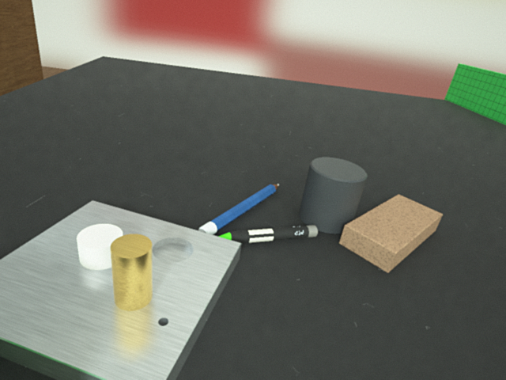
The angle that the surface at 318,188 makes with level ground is 90 deg.
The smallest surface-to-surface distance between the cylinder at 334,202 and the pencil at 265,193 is 3.4 cm.
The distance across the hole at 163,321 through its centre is 0.5 cm.
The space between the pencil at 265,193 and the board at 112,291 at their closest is 1.0 cm.
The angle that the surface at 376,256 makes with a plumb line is 0 deg.
